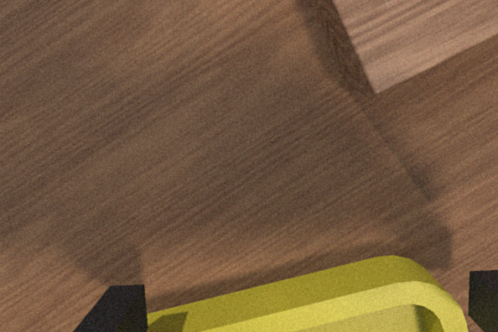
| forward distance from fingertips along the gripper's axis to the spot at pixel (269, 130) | 1.4 centimeters |
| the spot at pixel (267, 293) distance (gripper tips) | 1.5 centimeters |
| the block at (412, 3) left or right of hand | right |
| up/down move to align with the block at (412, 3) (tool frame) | 7.8 centimeters up |
